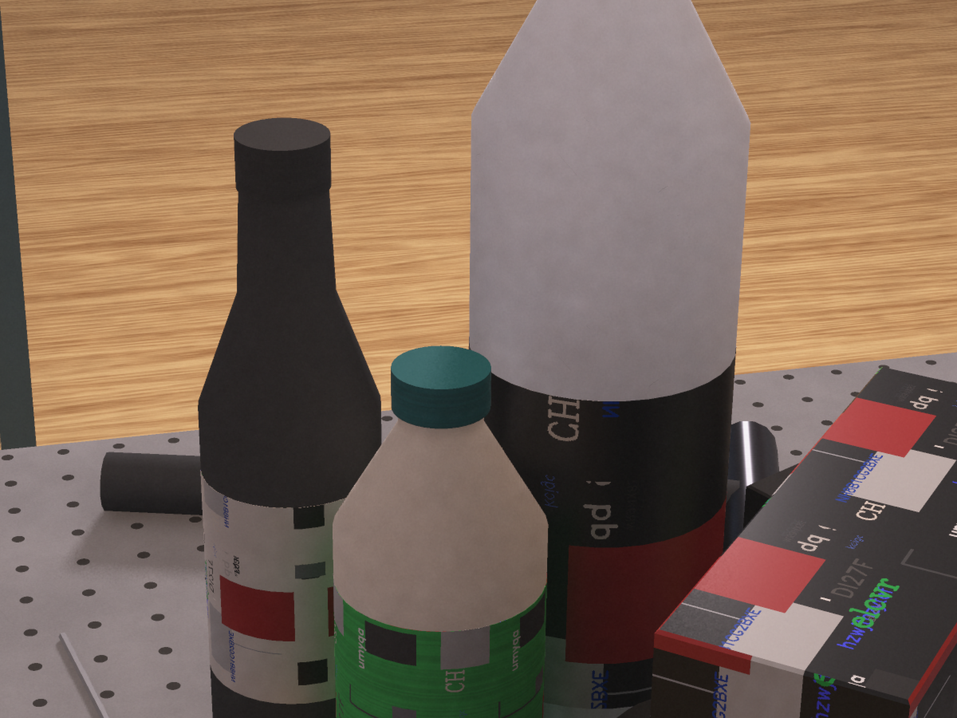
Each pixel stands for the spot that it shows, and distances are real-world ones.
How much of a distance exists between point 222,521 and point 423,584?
0.315 feet

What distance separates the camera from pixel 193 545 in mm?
936

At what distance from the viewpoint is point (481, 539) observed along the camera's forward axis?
678mm

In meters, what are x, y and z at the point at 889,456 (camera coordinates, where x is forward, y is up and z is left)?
(0.581, -0.025, -0.105)

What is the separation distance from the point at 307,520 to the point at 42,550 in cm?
23.3

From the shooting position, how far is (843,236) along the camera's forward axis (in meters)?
3.300

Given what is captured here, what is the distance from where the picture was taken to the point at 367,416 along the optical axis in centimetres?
73.6

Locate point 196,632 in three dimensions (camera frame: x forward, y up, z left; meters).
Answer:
(0.877, -0.105, 0.108)

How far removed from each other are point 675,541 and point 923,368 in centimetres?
38.6

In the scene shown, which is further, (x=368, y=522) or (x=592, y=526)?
(x=592, y=526)

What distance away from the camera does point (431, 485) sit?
677 mm

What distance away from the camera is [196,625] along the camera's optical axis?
88.1 centimetres

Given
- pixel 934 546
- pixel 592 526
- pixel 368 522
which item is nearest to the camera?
pixel 934 546

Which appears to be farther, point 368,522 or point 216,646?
point 216,646

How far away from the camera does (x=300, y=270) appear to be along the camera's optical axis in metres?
0.713

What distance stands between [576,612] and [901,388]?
172 millimetres

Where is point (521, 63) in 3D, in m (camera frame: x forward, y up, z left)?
(0.697, 0.090, -0.013)

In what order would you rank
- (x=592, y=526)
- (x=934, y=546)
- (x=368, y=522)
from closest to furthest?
1. (x=934, y=546)
2. (x=368, y=522)
3. (x=592, y=526)

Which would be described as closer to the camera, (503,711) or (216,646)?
(503,711)

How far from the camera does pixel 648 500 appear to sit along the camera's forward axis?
731 mm

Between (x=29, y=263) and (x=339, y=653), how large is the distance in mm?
2546

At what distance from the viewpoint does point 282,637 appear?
0.752 meters

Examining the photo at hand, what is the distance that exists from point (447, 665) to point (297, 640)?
0.082 meters
